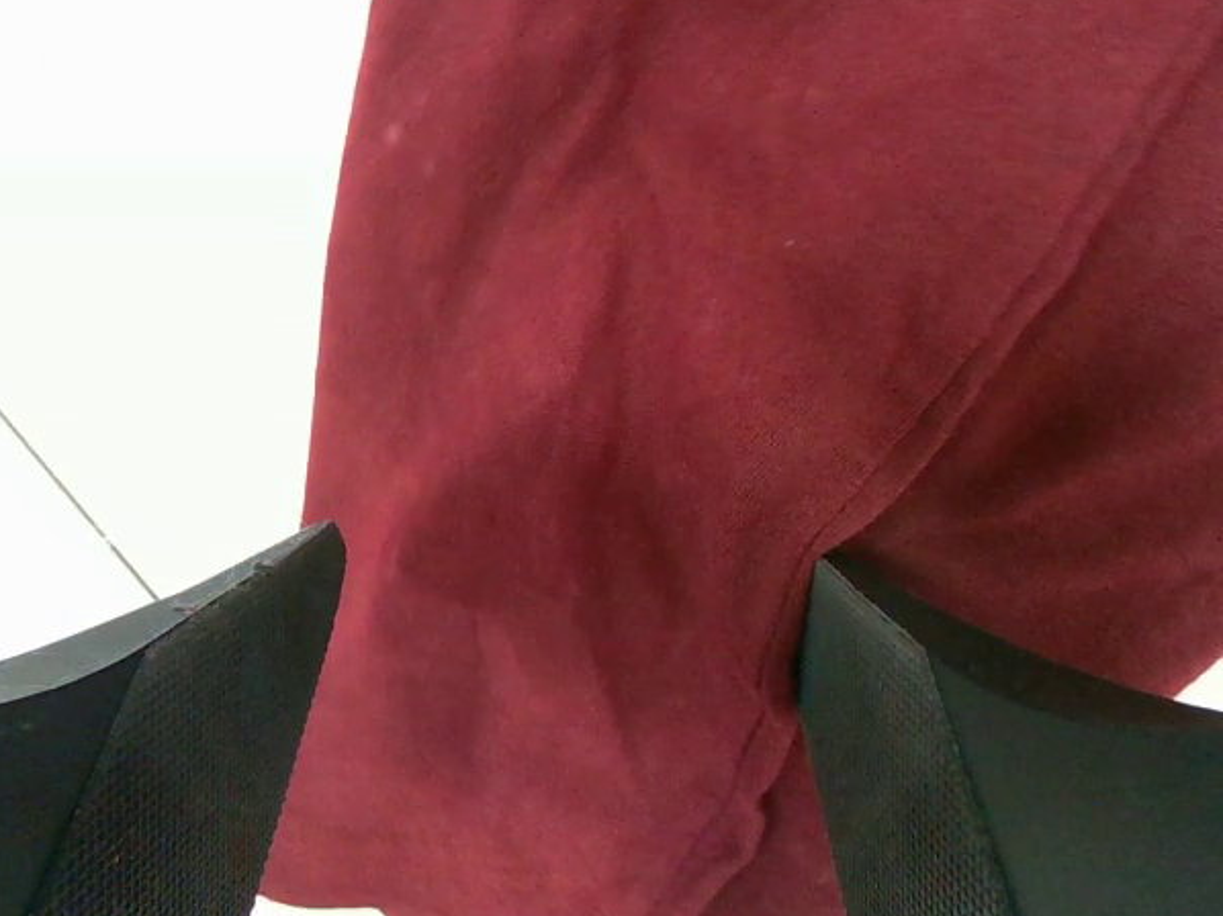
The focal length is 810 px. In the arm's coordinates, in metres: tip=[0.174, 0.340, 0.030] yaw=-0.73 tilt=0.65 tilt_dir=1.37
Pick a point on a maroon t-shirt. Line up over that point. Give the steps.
Maroon t-shirt: at (743, 266)
Where the gripper would land: (555, 542)
Offset right in the image ~ 0.033 m
Offset up in the image ~ 0.052 m
Image right, in the arm's axes = (cos(yaw), sin(yaw)) = (cos(-0.73), sin(-0.73)) = (0.745, -0.667)
Image up, in the arm's axes = (-sin(yaw), cos(yaw)) = (0.667, 0.745)
Move = offset right * image right + offset up * image up = 0.033 * (0.745, -0.667) + 0.052 * (0.667, 0.745) = (0.059, 0.017) m
Target = tip + move = (0.174, 0.340) + (0.059, 0.017) = (0.233, 0.357) m
Length of the move = sqrt(0.059**2 + 0.017**2) = 0.061 m
Lined up before moving (within 0.02 m)? 0.061 >= 0.02, so no
